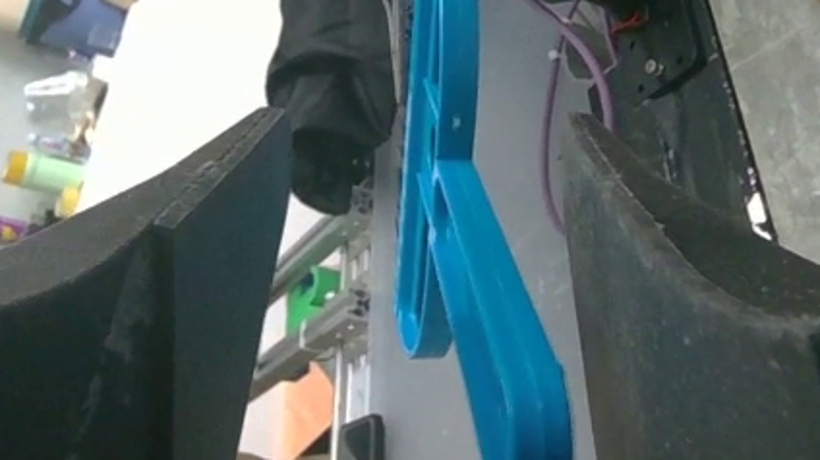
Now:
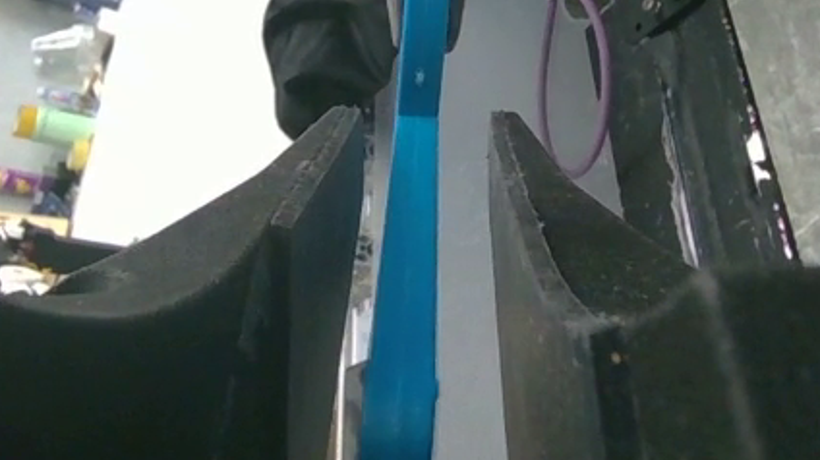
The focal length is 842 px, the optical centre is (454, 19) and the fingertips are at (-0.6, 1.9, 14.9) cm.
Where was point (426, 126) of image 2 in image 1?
[464, 169]
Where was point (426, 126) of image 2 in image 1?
[464, 169]
